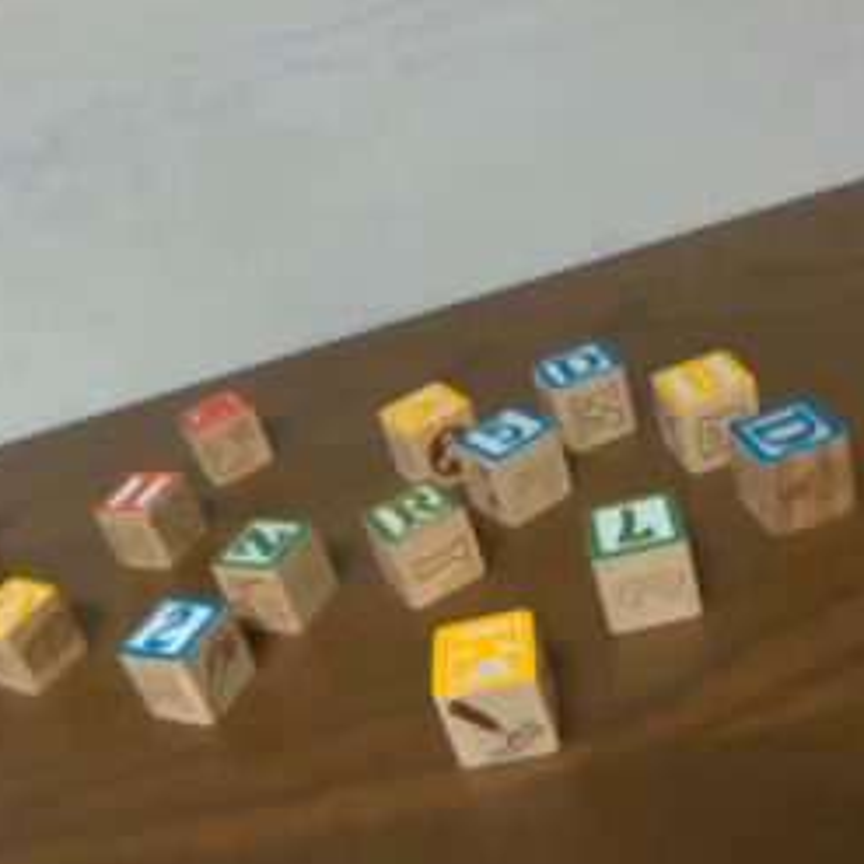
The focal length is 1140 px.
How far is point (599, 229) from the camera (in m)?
0.61
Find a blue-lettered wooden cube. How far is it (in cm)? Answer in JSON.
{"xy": [792, 438], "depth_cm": 37.1}
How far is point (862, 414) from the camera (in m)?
0.43
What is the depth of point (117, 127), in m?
0.56
